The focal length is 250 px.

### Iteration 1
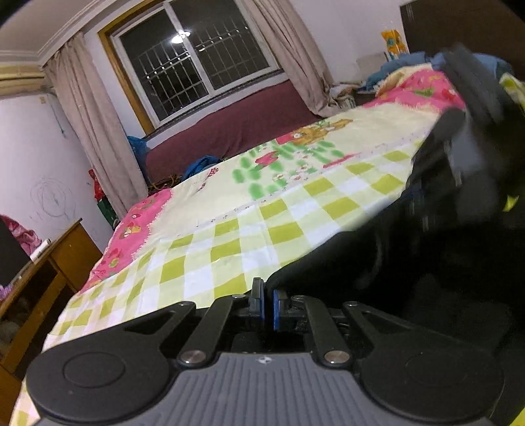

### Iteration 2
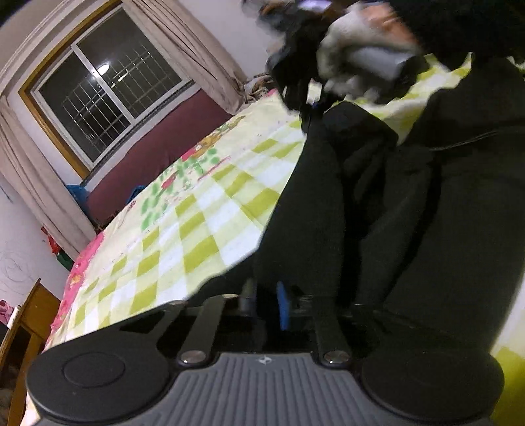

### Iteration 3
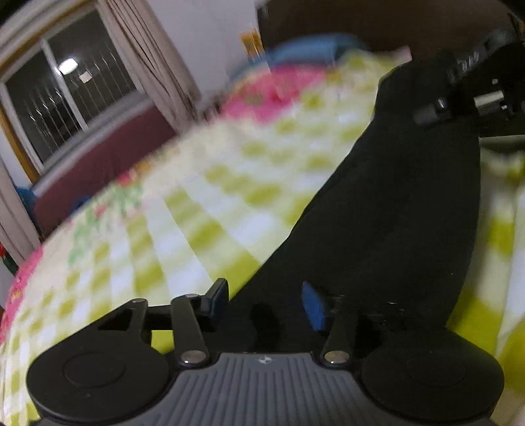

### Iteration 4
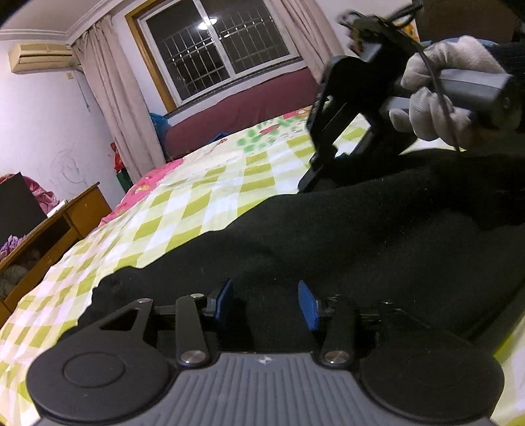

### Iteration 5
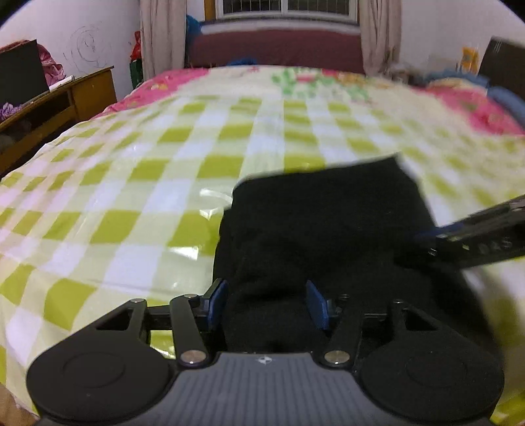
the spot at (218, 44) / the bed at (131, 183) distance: 206.9 centimeters
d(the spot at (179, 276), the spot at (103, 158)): 33.5 centimeters
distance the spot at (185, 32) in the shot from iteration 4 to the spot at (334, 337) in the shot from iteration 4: 288.2 centimeters
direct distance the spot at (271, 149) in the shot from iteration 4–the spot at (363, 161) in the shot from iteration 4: 39.9 centimeters
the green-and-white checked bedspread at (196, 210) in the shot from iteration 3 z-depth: 43.8 centimeters
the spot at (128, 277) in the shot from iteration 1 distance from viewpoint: 52.8 centimeters
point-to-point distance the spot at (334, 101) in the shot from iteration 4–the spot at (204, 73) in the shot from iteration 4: 252.2 centimeters
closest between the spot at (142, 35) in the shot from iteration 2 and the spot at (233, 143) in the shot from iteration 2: the spot at (233, 143) in the shot from iteration 2
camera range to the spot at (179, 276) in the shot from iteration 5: 19.8 centimeters
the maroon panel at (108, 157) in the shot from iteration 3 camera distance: 168.4 centimeters
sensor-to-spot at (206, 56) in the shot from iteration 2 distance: 168.7 centimeters
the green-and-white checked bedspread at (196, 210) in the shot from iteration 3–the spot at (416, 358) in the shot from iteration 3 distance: 42.7 centimeters
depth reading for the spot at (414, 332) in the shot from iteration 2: 6.3 centimeters
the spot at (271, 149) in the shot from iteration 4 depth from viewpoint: 58.6 centimeters
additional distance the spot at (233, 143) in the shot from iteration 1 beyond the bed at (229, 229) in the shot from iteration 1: 145.1 centimeters
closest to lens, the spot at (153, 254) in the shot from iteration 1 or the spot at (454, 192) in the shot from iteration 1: the spot at (454, 192) in the shot from iteration 1
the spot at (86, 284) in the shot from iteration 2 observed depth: 54.8 centimeters
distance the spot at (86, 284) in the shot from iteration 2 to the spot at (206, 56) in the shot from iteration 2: 197.3 centimeters
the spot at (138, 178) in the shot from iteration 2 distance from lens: 186.9 centimeters
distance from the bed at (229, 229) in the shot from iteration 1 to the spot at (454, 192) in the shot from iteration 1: 43.6 centimeters
